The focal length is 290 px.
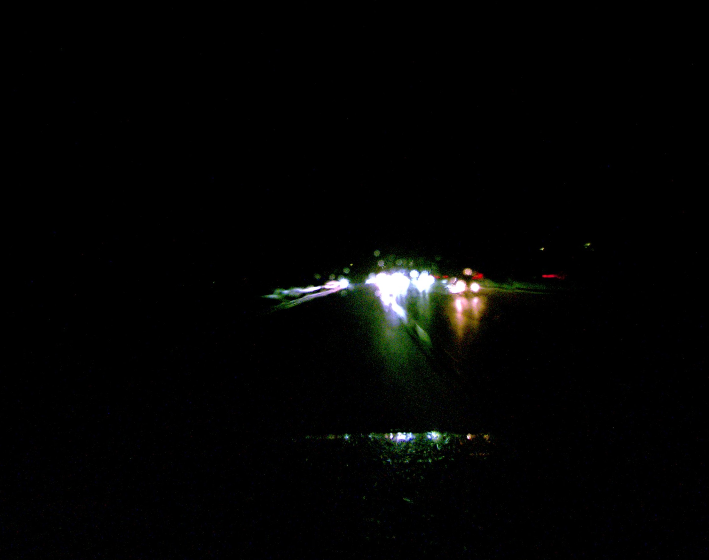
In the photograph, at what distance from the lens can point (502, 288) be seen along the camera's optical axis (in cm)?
3056

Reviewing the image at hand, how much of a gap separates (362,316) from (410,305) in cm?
543

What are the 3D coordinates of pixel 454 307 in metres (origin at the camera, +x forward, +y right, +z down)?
(14.95, 5.19, 1.45)

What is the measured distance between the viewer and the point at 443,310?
46.4 feet

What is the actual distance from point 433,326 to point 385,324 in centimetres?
169

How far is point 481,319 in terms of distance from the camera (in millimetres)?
10703

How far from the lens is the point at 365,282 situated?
259 ft

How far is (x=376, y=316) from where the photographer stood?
1227cm

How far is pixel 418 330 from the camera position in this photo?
898 cm

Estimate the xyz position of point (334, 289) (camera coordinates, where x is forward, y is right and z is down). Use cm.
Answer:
(2929, -205, 91)

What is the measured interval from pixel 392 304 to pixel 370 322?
7095mm

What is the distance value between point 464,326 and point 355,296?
17471 mm

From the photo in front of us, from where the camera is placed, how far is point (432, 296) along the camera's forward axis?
23861 millimetres

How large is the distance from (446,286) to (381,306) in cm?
1143

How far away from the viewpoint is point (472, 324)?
985 centimetres

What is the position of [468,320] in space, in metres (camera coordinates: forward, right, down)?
(10.55, 4.20, 1.50)

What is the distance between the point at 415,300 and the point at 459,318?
9.25 metres

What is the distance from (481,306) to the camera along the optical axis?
1534 cm
